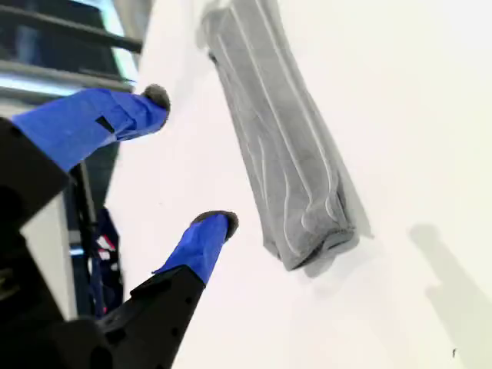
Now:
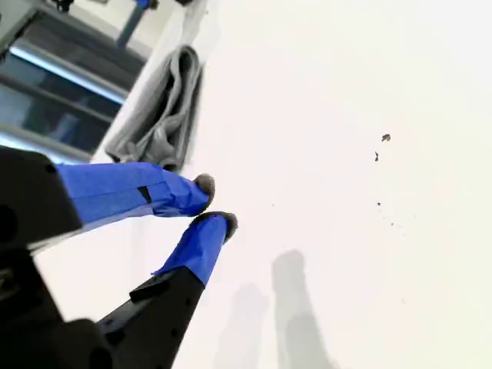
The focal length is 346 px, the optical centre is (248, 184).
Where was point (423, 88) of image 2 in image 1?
out of view
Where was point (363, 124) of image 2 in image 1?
out of view
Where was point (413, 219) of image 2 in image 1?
out of view
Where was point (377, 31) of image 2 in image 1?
out of view
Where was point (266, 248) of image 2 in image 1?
out of view
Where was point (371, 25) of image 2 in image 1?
out of view
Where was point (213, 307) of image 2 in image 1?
[477, 197]
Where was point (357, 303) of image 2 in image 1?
out of view
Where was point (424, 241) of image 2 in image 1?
out of view
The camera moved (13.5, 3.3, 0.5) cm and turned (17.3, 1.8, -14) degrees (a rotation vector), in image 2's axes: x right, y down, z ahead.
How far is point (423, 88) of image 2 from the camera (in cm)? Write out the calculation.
In image 1: out of view, so can't triangulate
Depth by eye ≈ 13.9 cm
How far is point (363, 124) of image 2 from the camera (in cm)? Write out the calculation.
In image 1: out of view, so can't triangulate
Depth by eye ≈ 15.7 cm
